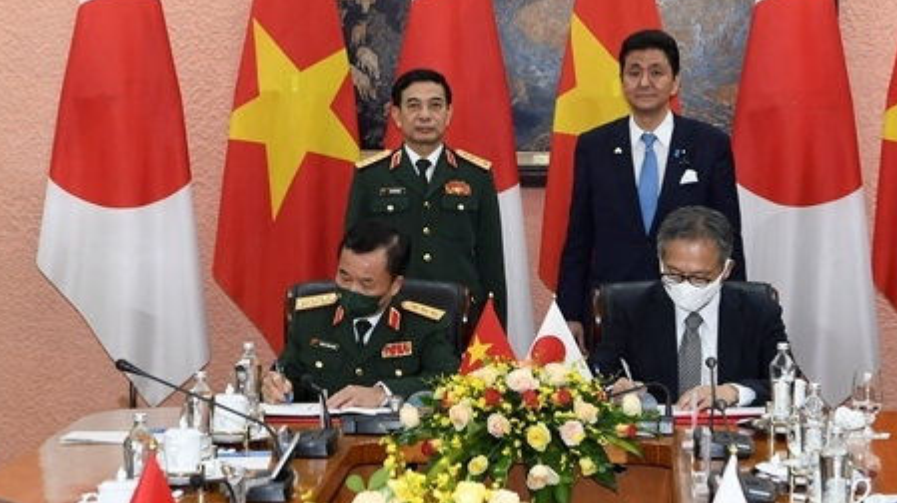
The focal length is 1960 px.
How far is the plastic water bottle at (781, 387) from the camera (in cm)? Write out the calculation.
Edge pixels: (783, 340), (781, 433)
Physical size ≈ 19.7 cm
Size in the image = √((783 − 781)² + (433 − 340)²) = 93 px
Depth = focal length × physical size / size in the image = 1960 × 19.7 / 93 = 415.2 cm
